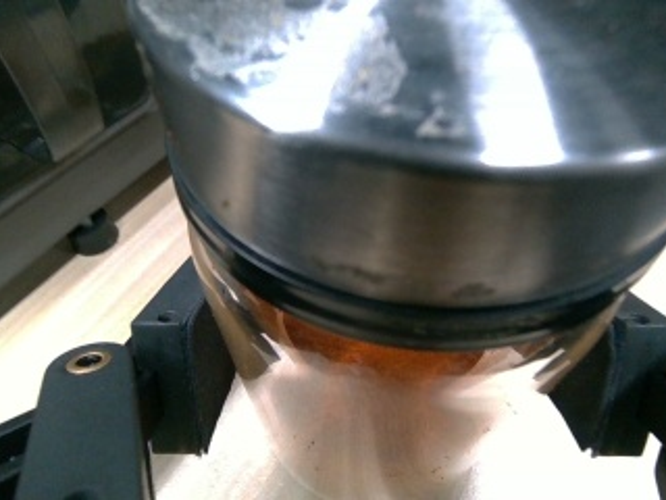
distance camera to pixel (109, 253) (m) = 0.14
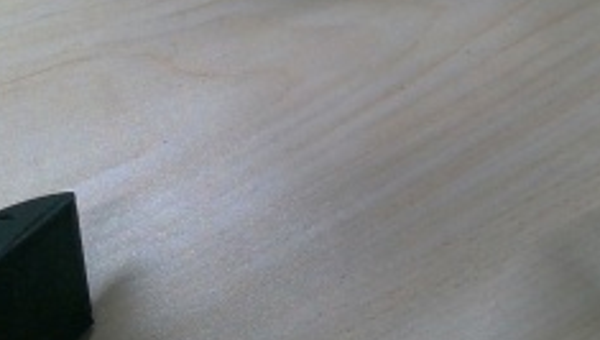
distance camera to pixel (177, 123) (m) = 0.09
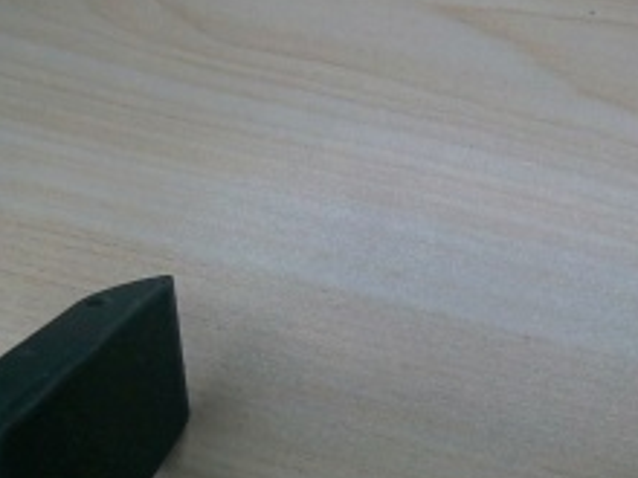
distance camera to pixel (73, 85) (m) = 0.10
